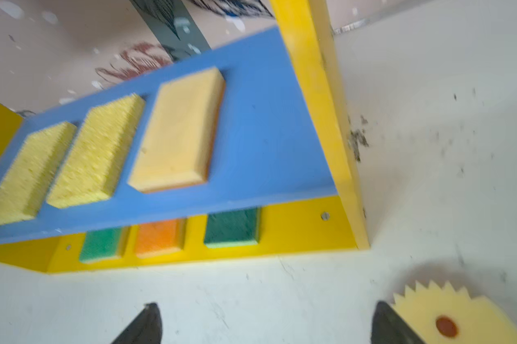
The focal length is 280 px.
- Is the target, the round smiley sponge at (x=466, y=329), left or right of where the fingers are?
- right
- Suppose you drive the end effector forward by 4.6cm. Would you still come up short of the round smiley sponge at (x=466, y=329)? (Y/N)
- Y
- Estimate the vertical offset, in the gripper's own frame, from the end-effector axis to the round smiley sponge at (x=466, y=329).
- down by 11.3cm
